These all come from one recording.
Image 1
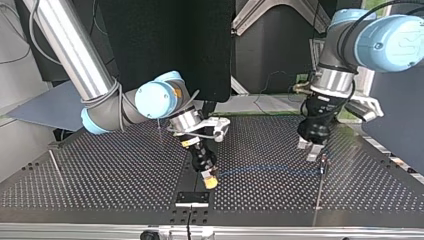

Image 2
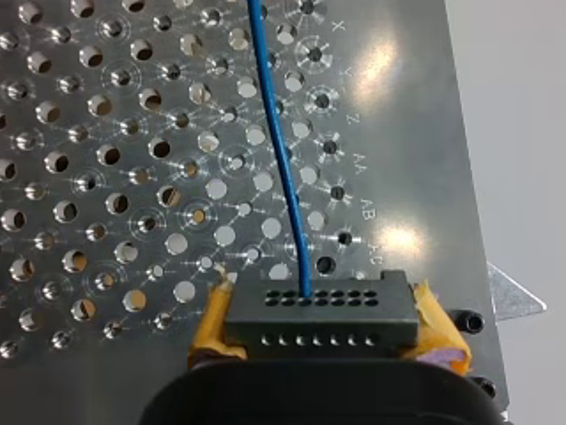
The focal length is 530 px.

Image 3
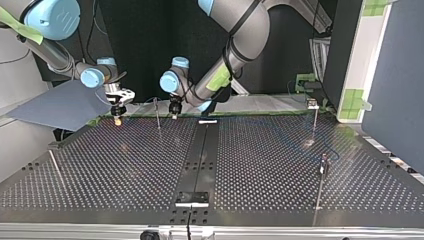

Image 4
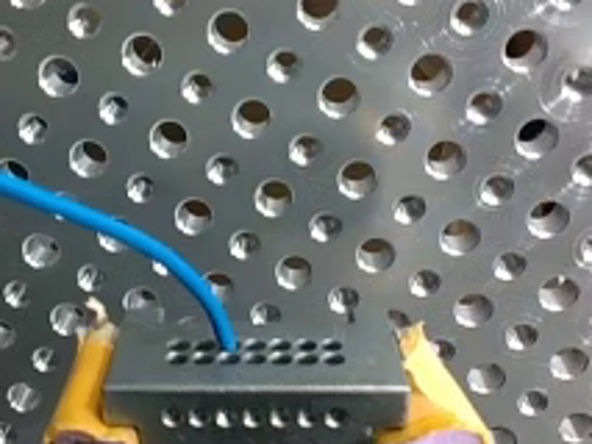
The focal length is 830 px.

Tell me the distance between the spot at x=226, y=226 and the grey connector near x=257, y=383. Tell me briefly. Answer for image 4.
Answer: Best guess: 0.092 m.
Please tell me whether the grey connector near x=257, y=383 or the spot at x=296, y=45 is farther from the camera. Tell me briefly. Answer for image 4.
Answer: Farther: the spot at x=296, y=45
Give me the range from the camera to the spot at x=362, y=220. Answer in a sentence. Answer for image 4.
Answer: The depth is 0.200 m.
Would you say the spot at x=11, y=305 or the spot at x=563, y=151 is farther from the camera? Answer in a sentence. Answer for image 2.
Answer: The spot at x=563, y=151 is the farther one.
